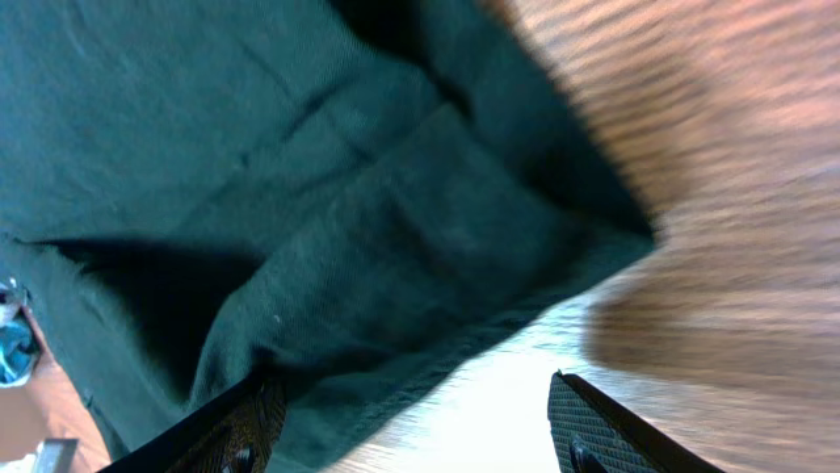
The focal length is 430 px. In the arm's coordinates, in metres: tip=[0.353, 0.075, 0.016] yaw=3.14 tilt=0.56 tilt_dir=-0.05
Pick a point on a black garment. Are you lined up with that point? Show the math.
Black garment: at (307, 179)
Going straight down, the gripper lands at: (456, 344)
Gap right in the image ≈ -0.045 m
Gap up in the image ≈ 0.038 m
Image right, in the arm's axes = (cos(yaw), sin(yaw)) = (cos(3.14), sin(3.14)) = (-1.000, 0.002)
Image up, in the arm's axes = (-sin(yaw), cos(yaw)) = (-0.002, -1.000)
Move = gap right * image right + gap up * image up = -0.045 * (-1.000, 0.002) + 0.038 * (-0.002, -1.000) = (0.045, -0.038) m
Target = tip + move = (0.353, 0.075) + (0.045, -0.038) = (0.398, 0.037) m
Length of the move = sqrt(0.045^2 + (-0.038)^2) = 0.059 m
Lined up (within 0.02 m)? 0.059 >= 0.02, so no
